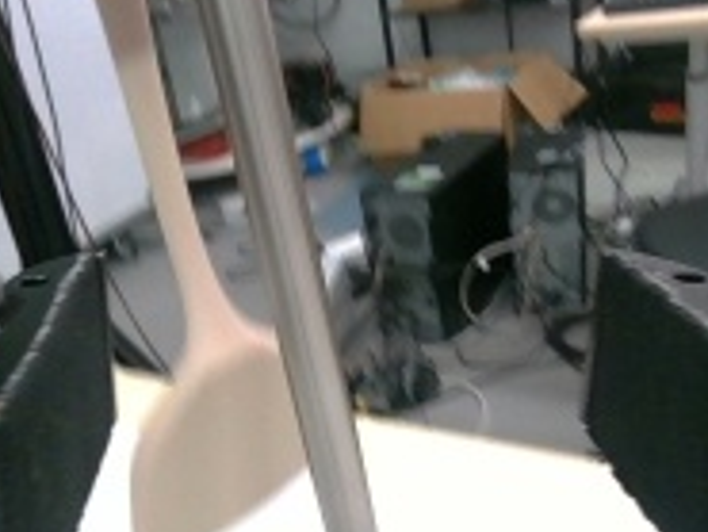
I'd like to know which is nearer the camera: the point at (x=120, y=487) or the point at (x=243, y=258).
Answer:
point at (x=120, y=487)
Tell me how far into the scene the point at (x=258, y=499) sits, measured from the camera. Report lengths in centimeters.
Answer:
34
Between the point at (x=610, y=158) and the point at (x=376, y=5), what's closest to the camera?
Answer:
point at (x=610, y=158)
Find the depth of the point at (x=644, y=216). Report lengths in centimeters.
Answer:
123
